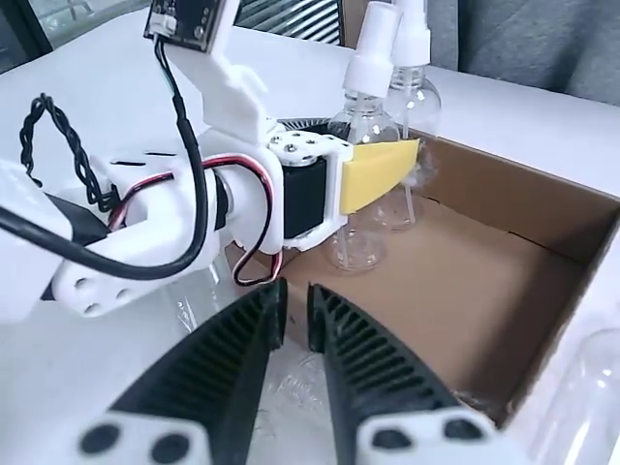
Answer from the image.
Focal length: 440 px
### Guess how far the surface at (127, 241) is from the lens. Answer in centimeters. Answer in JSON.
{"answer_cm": 13.8}

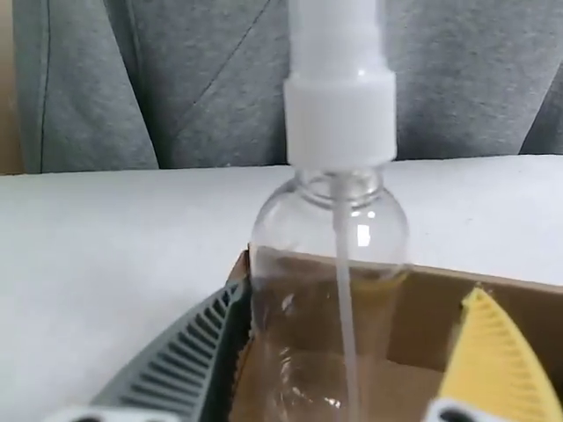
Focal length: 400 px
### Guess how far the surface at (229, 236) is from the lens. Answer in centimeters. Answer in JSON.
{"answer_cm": 23.8}

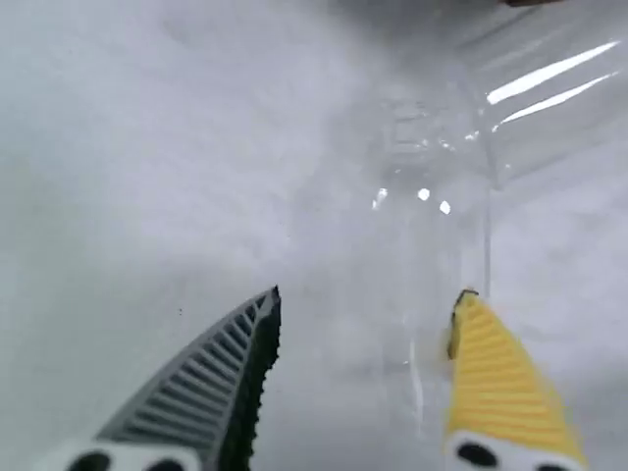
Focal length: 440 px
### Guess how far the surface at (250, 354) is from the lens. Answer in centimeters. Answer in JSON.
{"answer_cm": 10.3}

